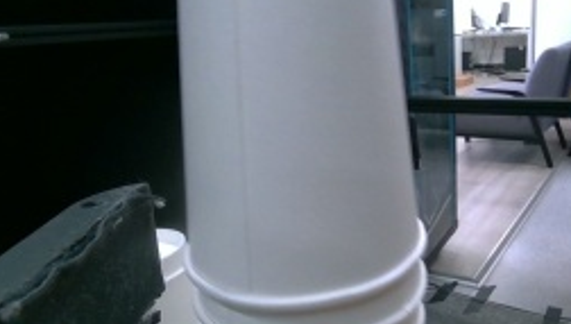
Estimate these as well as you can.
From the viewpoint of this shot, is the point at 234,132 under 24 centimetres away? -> Yep.
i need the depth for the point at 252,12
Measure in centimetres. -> 13.4 centimetres.
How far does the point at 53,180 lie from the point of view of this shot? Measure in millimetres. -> 1142 millimetres.
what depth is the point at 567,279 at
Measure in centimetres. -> 174.4 centimetres.
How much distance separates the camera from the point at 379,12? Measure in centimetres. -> 14.4 centimetres.
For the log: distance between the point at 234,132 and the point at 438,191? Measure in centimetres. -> 188.3 centimetres.
